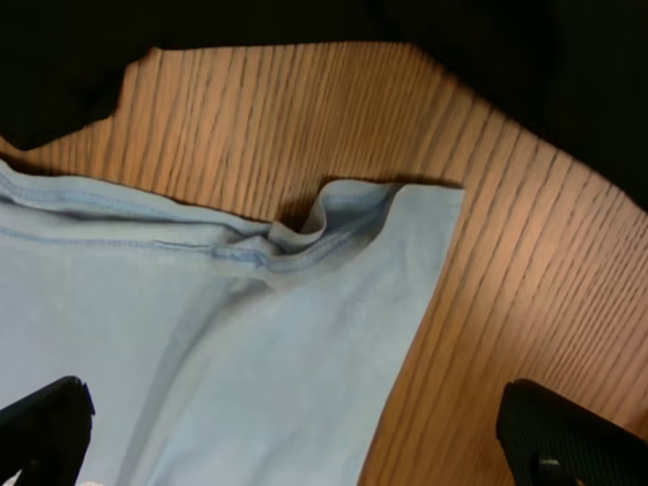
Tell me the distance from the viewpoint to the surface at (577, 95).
0.19 m

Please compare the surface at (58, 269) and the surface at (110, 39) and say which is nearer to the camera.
the surface at (110, 39)

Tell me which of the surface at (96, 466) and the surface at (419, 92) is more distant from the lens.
the surface at (96, 466)

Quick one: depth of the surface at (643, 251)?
0.24 m

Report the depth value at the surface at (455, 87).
0.21 m

